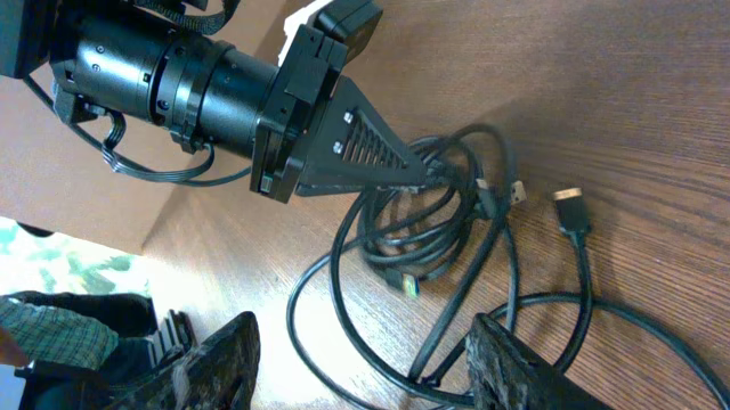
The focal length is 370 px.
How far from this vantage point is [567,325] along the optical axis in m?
0.199

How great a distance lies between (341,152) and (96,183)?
73.6 cm

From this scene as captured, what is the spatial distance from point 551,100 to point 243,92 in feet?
0.688

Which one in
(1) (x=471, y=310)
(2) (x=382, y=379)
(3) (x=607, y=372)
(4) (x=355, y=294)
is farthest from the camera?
(4) (x=355, y=294)

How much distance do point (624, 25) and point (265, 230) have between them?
400 mm

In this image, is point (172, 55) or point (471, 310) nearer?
point (172, 55)

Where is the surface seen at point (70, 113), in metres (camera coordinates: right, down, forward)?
(-0.153, -0.047, 0.192)

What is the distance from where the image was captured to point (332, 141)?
199 millimetres

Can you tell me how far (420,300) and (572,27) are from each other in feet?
0.766

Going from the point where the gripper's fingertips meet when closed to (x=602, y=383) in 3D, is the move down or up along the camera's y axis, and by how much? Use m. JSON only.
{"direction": "down", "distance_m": 0.053}

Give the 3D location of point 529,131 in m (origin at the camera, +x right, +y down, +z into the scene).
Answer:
(0.120, -0.052, 0.264)

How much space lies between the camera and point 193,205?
0.688 meters

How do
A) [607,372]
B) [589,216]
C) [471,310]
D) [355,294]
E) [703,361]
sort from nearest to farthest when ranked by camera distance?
[703,361] → [607,372] → [589,216] → [471,310] → [355,294]

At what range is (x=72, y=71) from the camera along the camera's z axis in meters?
0.176

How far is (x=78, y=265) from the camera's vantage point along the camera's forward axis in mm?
2491

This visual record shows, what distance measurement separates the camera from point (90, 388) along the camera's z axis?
11.55 inches

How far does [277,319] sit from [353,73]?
1.029 feet

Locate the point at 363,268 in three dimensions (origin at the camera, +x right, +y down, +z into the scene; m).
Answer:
(0.001, 0.056, 0.321)

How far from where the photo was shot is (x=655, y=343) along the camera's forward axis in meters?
0.172

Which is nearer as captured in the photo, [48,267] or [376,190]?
[376,190]

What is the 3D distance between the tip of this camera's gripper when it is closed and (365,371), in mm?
203

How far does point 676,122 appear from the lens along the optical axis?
20.3cm

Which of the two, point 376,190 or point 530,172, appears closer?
point 530,172

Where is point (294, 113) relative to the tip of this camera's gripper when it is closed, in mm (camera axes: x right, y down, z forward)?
(-31, -77, 78)

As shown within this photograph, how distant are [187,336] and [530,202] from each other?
44.9 centimetres

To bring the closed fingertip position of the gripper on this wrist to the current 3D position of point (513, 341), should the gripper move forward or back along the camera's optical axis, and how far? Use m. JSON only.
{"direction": "back", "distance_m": 0.019}

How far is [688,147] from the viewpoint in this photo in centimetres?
19.4
